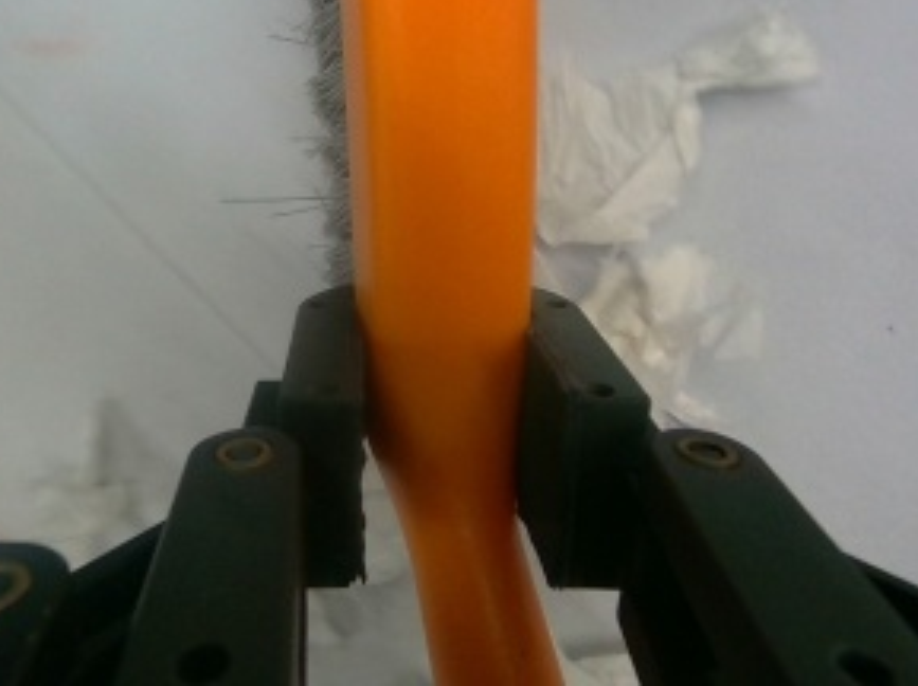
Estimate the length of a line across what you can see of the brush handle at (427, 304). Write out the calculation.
Actual size ≈ 2.2 cm
Opposite edges: (362, 306), (530, 301)
Size in pixels = √((530 − 362)² + (306 − 301)²) = 168 px
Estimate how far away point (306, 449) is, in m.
0.08
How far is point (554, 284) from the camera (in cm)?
15.8
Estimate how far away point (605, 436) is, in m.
0.07
